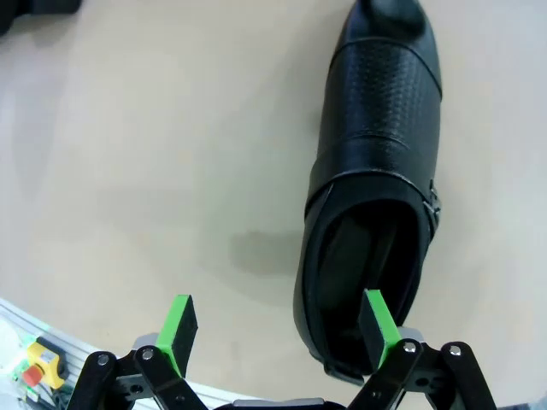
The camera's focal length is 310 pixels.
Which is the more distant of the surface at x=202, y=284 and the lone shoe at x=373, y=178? the surface at x=202, y=284
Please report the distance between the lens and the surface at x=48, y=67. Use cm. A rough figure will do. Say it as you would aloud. twenty-three centimetres
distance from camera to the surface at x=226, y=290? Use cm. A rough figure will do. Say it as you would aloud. twenty-six centimetres
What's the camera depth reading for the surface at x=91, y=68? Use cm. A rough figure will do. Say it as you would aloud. twenty-three centimetres
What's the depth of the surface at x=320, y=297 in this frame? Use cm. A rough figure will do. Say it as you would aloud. seventeen centimetres
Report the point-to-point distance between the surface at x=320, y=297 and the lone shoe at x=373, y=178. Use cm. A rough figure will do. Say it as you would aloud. seven centimetres
